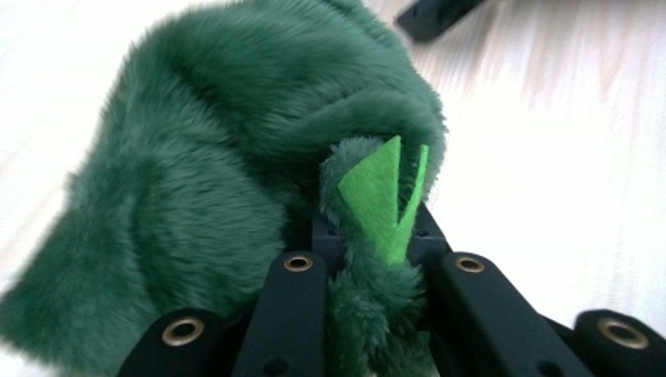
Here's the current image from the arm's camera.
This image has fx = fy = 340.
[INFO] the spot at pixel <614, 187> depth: 152 millimeters
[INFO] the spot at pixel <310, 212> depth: 101 millimeters
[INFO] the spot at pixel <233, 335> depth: 64 millimeters
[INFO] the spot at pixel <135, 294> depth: 90 millimeters
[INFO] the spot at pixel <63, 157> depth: 155 millimeters
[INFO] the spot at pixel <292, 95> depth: 96 millimeters
